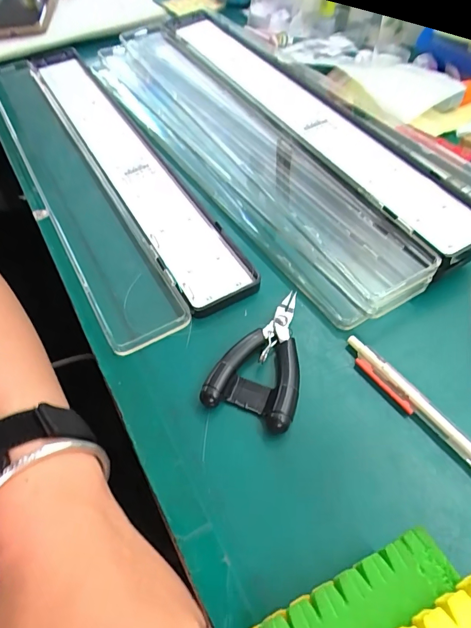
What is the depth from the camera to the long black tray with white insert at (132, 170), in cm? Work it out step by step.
Edge pixels: (50, 56), (231, 300)
Physical size across the line of sight ≈ 28.1 cm
Apparent size = √((231 − 50)² + (300 − 56)²) = 304 px
Focal length ≈ 410 px
Depth = focal length × physical size ÷ apparent size = 410 × 28.1 ÷ 304 = 37.9 cm
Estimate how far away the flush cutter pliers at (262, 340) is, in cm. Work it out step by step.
Edge pixels: (284, 298), (284, 433)
Physical size across the line of sight ≈ 8.4 cm
Apparent size = 433 − 298 = 135 px
Depth = focal length × physical size ÷ apparent size = 410 × 8.4 ÷ 135 = 25.5 cm
